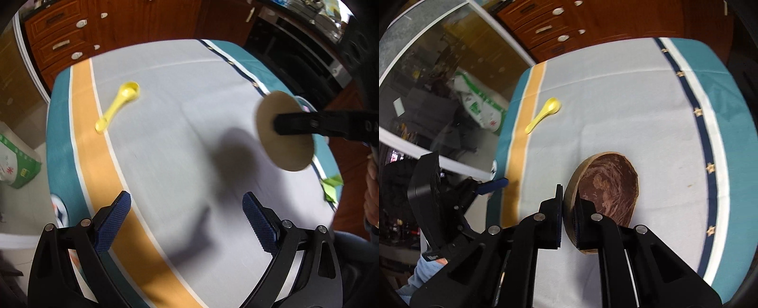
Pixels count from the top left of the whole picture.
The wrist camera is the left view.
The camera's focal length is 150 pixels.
Looking at this photo, is pixel (160,165) farther from the camera than the tablecloth at (177,118)? (Y/N)
Answer: N
which one closer to camera, the yellow plastic spoon at (118,104) or pixel (206,41)?
Answer: the yellow plastic spoon at (118,104)
Depth of pixel (79,129) from the viewer?
Answer: 16.3cm
